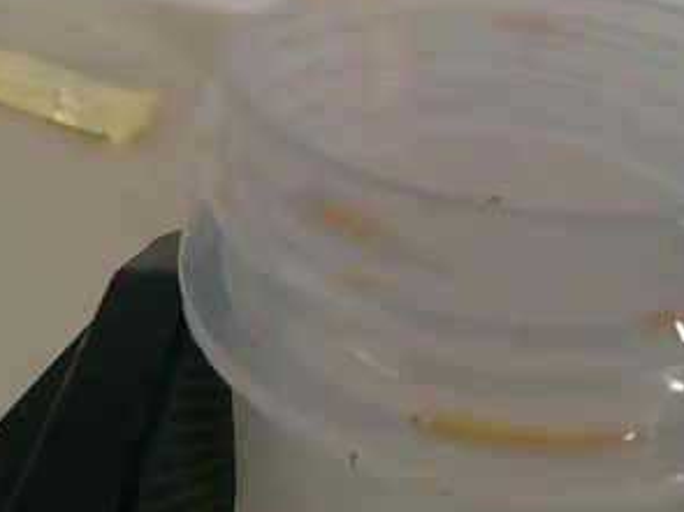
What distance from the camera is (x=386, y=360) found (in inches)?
2.52

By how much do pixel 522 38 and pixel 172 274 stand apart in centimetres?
4.0

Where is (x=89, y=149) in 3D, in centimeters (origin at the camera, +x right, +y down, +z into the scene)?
(-12.6, -5.4, 46.1)

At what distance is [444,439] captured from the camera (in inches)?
2.50

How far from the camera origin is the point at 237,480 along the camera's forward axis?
0.080m

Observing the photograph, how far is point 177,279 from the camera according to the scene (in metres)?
0.075

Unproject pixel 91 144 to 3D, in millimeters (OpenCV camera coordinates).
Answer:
(-126, -57, 465)

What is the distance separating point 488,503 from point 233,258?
0.026 meters

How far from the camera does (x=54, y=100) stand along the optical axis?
18.04 inches

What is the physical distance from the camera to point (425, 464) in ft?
0.210

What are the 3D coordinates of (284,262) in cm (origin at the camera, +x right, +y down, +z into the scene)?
(-0.4, 0.0, 6.7)

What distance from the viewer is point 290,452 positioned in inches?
2.80

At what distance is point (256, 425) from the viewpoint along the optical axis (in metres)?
0.072

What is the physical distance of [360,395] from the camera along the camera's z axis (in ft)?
0.212

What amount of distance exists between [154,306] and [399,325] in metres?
0.021
